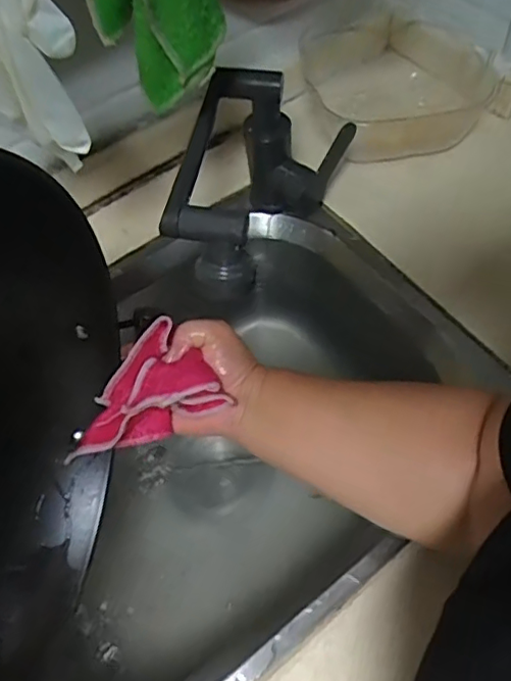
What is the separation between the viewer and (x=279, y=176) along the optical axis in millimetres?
626

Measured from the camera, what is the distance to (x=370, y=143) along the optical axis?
675 millimetres

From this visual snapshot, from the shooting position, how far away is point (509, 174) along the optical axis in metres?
0.630

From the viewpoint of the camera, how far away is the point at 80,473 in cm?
47.6

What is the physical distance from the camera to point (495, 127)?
28.30 inches

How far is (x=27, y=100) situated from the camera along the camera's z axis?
388 millimetres

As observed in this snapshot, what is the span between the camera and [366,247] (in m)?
0.632

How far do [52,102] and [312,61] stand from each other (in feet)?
1.366

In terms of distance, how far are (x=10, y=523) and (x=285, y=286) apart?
0.389 meters

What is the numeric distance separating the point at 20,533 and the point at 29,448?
0.194ft

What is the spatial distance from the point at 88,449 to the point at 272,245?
13.10 inches

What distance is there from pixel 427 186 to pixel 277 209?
182 millimetres

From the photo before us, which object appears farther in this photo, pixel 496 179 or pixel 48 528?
pixel 496 179

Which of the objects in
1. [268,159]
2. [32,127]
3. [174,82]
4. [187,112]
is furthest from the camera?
[187,112]

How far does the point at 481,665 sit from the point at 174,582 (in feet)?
1.249

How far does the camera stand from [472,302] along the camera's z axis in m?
0.639

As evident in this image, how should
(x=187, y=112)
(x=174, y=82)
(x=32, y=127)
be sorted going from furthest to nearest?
(x=187, y=112) > (x=174, y=82) > (x=32, y=127)

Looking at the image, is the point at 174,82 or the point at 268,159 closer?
the point at 174,82

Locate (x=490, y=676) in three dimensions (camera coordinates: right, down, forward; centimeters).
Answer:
(8.7, 12.5, 22.8)

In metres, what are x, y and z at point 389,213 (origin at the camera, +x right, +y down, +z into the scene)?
(0.166, -0.157, 0.732)

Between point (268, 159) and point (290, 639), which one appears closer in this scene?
point (290, 639)

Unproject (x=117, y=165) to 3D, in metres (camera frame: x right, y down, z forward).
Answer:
(-0.159, -0.202, 0.689)

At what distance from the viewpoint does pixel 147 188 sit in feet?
2.363
